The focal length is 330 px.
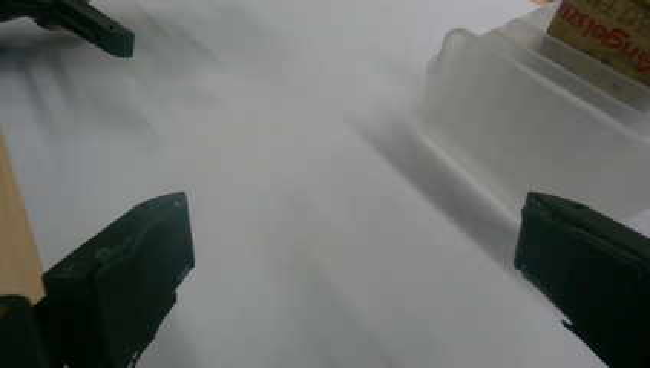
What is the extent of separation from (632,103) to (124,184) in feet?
1.036

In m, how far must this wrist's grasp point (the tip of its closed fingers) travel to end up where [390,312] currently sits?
0.097

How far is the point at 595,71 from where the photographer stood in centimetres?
19.9

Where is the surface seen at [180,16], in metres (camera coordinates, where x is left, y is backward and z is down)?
(0.146, -0.334, -0.169)

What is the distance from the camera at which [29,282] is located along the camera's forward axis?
18.3 centimetres

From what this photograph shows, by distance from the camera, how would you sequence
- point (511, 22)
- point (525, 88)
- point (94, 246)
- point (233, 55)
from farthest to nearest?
point (233, 55), point (511, 22), point (525, 88), point (94, 246)

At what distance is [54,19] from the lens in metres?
0.204

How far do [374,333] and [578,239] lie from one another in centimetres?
12.8

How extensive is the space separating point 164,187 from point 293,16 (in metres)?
0.225

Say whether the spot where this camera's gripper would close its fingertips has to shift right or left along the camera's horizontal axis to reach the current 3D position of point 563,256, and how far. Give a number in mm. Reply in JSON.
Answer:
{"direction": "right", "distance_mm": 43}

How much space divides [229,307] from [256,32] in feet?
0.844

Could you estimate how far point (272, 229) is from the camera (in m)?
0.207

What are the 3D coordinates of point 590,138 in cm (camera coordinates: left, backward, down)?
(-15.4, -19.1, -2.6)

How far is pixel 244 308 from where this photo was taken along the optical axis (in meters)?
0.180

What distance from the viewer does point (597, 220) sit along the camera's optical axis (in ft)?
0.235

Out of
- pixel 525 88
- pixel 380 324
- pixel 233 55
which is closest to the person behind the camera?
pixel 380 324

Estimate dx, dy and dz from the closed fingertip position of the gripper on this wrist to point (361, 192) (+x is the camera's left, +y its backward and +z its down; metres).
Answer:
(-0.016, -0.111, -0.001)

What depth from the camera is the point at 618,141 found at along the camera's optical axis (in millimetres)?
180

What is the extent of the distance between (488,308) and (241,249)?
0.472 ft

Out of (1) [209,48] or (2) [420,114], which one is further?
(1) [209,48]

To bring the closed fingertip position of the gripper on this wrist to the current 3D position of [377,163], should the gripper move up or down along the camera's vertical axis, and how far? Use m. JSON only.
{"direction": "up", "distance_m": 0.021}

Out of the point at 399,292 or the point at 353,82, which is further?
the point at 353,82

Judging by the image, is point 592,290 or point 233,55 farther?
point 233,55

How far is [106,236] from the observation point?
0.066m

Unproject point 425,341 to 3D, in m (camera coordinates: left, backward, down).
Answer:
(-0.053, -0.173, 0.082)

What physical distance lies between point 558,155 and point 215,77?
0.863ft

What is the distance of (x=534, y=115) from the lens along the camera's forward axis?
0.208 meters
